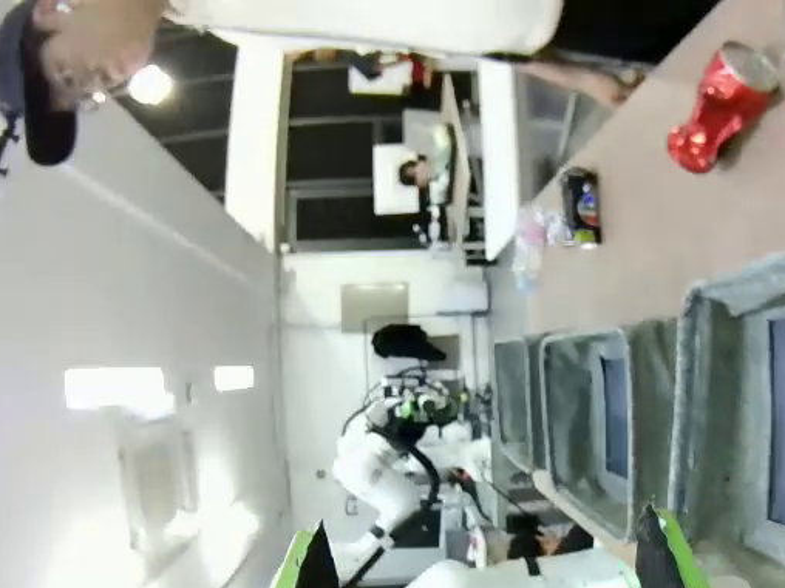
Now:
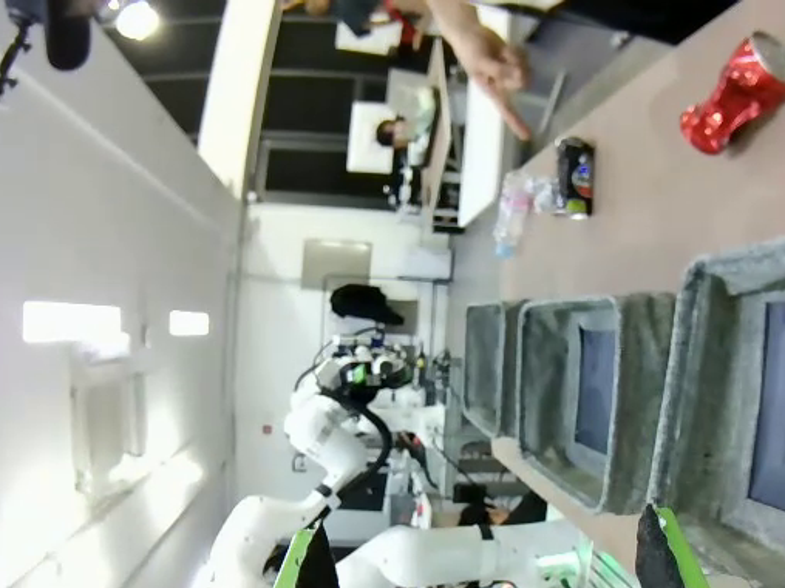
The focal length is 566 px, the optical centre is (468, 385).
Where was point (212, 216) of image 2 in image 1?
[246, 271]
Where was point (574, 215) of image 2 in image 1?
[583, 245]
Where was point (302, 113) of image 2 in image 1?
[324, 161]
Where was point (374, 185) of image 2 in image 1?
[404, 226]
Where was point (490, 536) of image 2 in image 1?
[536, 568]
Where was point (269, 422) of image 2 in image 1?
[322, 466]
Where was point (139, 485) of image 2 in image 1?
[195, 539]
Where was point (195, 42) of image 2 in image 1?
[210, 101]
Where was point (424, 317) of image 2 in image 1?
[466, 350]
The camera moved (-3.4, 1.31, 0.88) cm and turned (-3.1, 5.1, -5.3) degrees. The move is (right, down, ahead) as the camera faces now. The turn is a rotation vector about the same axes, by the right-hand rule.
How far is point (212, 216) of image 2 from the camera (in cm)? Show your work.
Same point in image 1: (246, 271)
Lens distortion: too large to triangulate
Estimated depth ~ 476.4 cm
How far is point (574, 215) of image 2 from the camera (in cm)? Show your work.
Same point in image 1: (583, 245)
Lens distortion: too large to triangulate
Estimated depth ~ 77.6 cm
